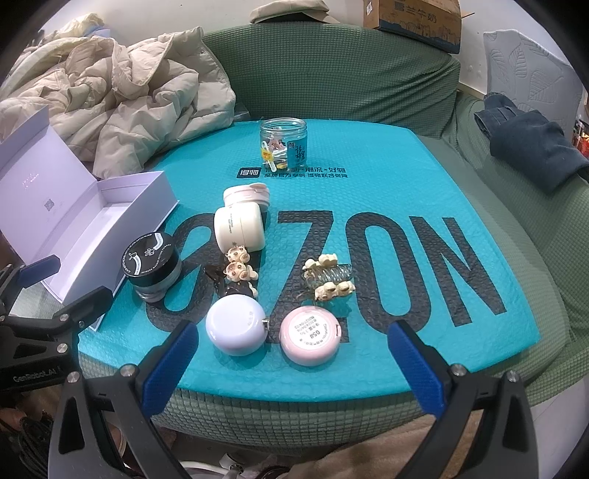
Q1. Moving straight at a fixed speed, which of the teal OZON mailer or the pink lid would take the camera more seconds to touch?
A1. The teal OZON mailer.

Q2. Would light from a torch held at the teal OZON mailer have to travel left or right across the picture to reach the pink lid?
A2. Left.

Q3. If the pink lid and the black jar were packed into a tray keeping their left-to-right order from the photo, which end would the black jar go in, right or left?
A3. Left.

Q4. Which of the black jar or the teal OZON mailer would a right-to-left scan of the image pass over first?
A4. The teal OZON mailer.

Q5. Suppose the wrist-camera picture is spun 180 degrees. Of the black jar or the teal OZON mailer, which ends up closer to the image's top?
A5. The black jar.

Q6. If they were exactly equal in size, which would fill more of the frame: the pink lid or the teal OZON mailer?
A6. The pink lid.

